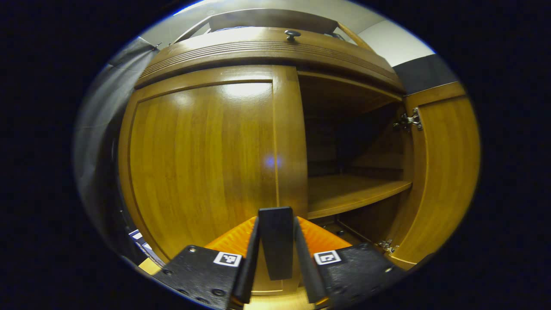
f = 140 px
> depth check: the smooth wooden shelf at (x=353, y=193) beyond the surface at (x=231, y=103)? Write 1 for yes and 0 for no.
1
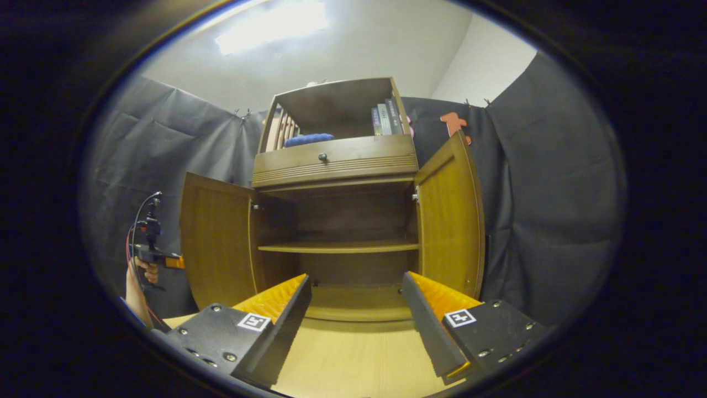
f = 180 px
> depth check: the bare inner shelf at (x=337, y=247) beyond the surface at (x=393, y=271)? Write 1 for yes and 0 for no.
0
